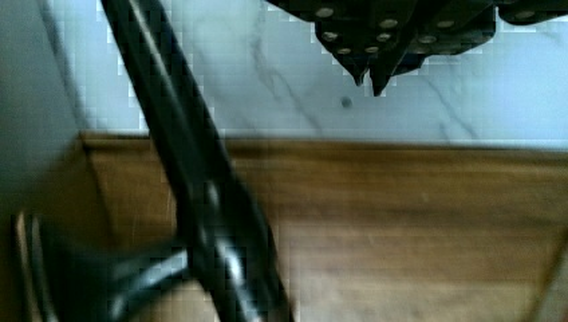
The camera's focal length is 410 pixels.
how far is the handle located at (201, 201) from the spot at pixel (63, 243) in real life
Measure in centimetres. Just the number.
4.1
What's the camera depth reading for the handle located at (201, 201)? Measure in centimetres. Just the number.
13.0
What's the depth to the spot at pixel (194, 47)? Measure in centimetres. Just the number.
23.7
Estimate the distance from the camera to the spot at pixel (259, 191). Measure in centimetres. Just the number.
20.4
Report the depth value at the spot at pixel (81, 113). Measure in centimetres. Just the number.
21.8
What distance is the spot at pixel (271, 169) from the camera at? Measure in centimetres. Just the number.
20.7
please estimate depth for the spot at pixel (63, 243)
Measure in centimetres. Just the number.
12.3
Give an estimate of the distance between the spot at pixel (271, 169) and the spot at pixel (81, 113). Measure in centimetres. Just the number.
10.5
